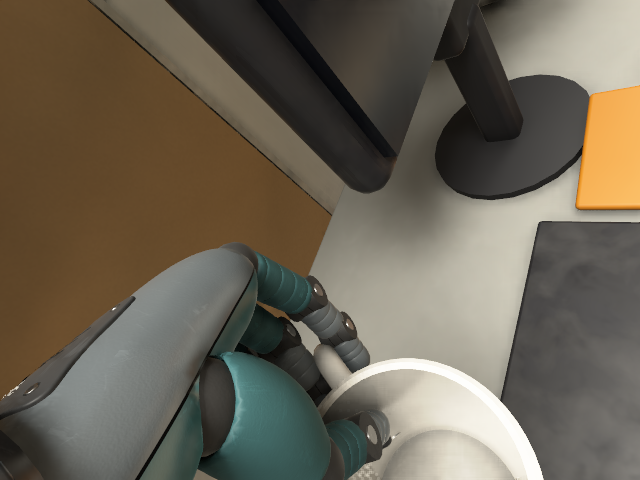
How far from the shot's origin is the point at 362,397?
162 mm

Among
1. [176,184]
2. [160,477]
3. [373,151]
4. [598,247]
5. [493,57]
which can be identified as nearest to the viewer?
[160,477]

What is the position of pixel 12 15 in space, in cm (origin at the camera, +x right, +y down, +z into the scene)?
(-59.3, -43.3, 77.2)

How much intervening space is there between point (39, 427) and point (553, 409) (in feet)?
1.48

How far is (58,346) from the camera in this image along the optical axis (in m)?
0.85

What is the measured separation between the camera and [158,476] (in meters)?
0.07

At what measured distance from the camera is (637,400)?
1.189 ft

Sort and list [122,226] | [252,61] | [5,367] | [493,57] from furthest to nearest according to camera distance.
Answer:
[122,226]
[5,367]
[493,57]
[252,61]

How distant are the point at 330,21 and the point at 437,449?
26.5 cm

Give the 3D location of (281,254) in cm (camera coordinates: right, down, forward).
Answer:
(-12.4, 4.7, 129.2)

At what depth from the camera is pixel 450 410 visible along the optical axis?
17.9 cm

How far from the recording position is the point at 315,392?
178 mm

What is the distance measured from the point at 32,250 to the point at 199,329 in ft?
2.97

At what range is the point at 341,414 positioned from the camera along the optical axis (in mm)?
160

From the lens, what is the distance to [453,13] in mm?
421

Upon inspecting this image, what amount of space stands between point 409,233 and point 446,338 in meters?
0.18

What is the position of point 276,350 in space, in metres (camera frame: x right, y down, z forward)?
(-0.019, 0.049, 0.177)

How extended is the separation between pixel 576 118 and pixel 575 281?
0.24 meters

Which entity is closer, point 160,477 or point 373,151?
point 160,477

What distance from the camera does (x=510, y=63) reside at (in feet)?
2.21

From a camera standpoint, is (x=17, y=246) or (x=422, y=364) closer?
(x=422, y=364)

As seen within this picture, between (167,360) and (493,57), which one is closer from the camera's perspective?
(167,360)

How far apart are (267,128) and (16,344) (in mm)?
930
